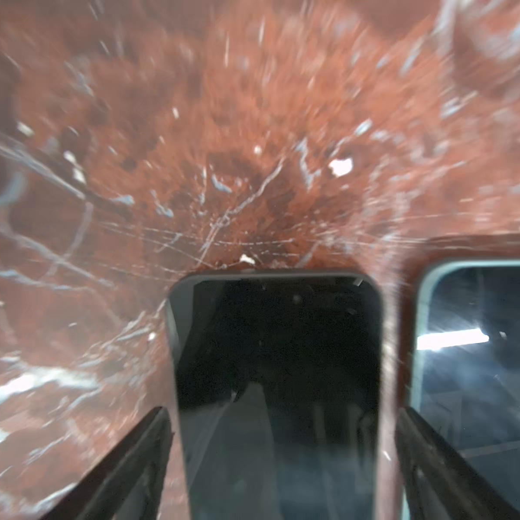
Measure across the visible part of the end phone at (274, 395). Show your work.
True span ≈ 7.2 cm
Opposite edges: (176, 395), (378, 395)
Span in the image = 378 - 176 = 202 px
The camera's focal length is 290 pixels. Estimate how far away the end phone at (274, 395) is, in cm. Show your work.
Distance = focal length * true span / span in the image = 290 * 7.2 / 202 = 10.3 cm
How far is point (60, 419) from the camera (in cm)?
11.4
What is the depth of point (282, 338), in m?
0.099
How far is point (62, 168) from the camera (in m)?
0.095
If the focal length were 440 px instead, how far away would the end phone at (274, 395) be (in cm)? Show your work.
Distance = focal length * true span / span in the image = 440 * 7.2 / 202 = 15.7 cm
